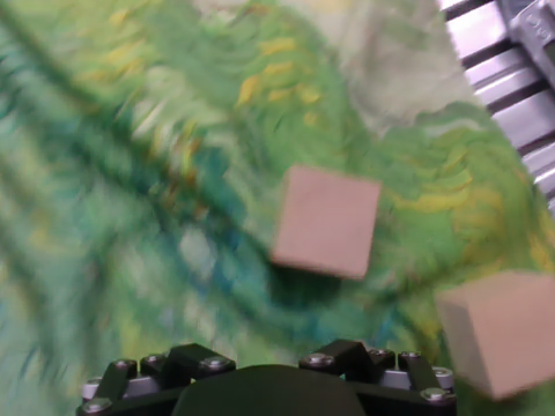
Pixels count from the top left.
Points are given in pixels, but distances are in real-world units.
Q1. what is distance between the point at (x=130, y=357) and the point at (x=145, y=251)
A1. around 73 mm

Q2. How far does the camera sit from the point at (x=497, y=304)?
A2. around 329 mm

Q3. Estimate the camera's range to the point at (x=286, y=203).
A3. around 316 mm

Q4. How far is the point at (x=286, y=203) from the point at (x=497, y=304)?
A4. around 147 mm

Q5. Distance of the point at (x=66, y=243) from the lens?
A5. around 354 mm

